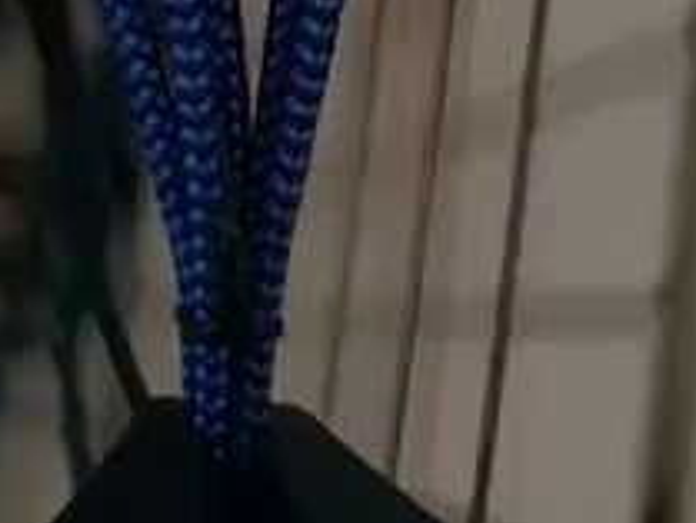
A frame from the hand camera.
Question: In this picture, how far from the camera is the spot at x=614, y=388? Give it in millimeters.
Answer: 246 millimeters from the camera.

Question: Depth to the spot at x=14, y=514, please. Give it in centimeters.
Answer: Depth: 21.7 centimeters.

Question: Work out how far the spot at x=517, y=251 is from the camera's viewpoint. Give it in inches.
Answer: 9.6 inches, roughly.

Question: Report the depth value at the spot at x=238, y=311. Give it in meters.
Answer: About 0.094 meters.

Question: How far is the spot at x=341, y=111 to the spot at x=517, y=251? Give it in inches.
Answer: Roughly 1.9 inches.

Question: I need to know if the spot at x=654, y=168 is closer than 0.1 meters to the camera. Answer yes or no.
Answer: No.

